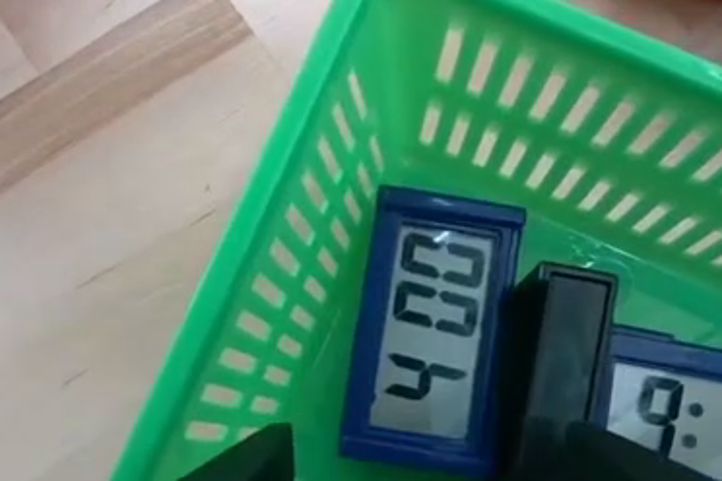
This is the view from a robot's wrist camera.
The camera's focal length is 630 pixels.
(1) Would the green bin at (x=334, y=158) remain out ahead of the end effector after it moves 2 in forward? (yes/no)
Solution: No.
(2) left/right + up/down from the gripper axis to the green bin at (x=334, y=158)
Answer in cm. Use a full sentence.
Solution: The sideways and vertical offset from the gripper's axis to the green bin at (x=334, y=158) is 1.8 cm left and 4.6 cm up.
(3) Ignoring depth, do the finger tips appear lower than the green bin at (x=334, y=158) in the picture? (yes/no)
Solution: Yes.
